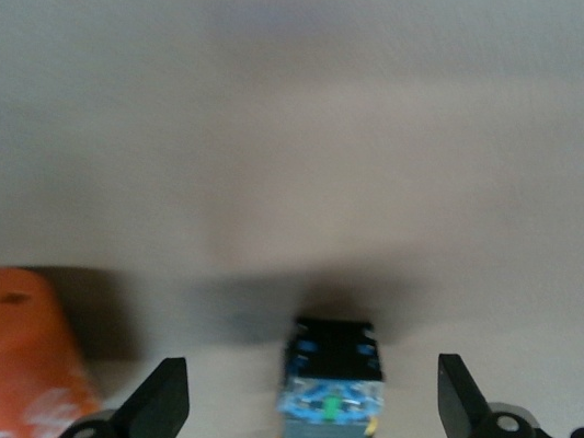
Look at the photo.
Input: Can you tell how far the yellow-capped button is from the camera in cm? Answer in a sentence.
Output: The camera is 14.5 cm from the yellow-capped button.
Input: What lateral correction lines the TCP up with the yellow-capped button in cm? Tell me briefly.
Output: 0.6 cm to the right, roughly.
